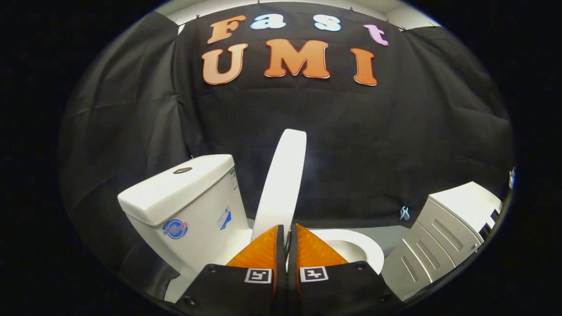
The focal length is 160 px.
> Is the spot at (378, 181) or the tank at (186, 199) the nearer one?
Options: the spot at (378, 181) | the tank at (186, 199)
the tank at (186, 199)
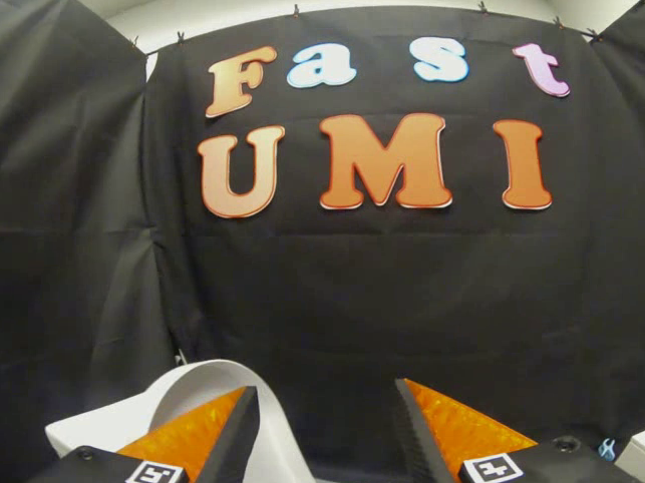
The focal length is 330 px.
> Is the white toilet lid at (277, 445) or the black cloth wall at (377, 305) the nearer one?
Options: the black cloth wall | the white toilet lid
the white toilet lid
